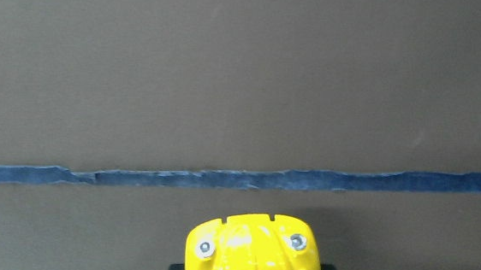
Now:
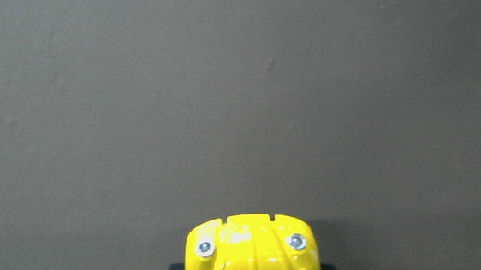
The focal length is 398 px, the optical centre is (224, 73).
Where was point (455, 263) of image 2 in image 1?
[384, 154]
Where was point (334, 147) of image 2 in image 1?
[263, 34]
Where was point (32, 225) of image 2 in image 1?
out of view
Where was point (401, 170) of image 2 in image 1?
[334, 59]
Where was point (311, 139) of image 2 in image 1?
[239, 26]
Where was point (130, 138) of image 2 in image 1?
[52, 23]
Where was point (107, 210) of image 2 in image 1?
[33, 95]
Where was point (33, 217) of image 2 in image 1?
out of view
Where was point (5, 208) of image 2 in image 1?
out of view
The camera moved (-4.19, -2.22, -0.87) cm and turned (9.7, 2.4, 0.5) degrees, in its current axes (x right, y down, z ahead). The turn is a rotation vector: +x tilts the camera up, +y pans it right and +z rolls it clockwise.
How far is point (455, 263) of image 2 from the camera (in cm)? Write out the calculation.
In image 1: (384, 154)
Lens distortion: small
With the camera's turn undone = (384, 154) rotated by (-9.7, -2.4, -0.5) degrees = (373, 224)
Parallax in x = 373 - 455 = -82 px
Pixels from centre = 373 - 224 = 149 px
Depth = (focal length * move right - pixels from centre * move ahead) / parallax = (398 * (-4.19) - 149 * (-0.87)) / (-82) = (-1667.62 - (-129.63)) / (-82) = -1537.99 / (-82) = 18.8 cm
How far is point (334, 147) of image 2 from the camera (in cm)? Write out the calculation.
In image 1: (263, 34)
Lens distortion: small
With the camera's turn undone = (263, 34) rotated by (-9.7, -2.4, -0.5) degrees = (246, 101)
Parallax in x = 246 - 334 = -88 px
Pixels from centre = 246 - 224 = 22 px
Depth = (focal length * move right - pixels from centre * move ahead) / parallax = (398 * (-4.19) - 22 * (-0.87)) / (-88) = (-1667.62 - (-19.14)) / (-88) = -1648.48 / (-88) = 18.7 cm
